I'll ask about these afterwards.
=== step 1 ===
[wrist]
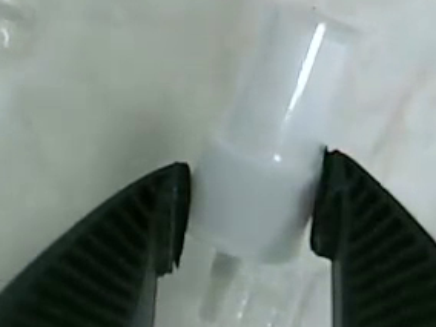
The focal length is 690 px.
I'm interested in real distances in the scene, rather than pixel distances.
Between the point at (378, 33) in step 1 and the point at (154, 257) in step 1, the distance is 8.3cm.
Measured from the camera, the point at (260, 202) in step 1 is 14.0cm away.
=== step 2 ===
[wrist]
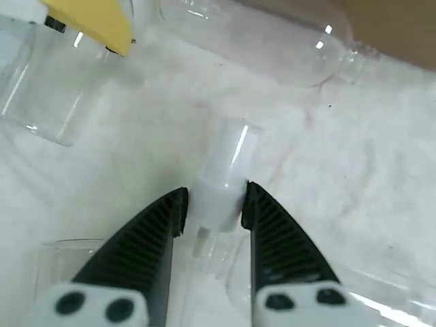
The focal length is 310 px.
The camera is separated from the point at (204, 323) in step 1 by 16.2cm.
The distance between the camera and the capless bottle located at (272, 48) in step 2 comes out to 17.9cm.
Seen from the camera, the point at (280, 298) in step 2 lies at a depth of 7.9cm.
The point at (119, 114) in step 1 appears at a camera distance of 17.3cm.
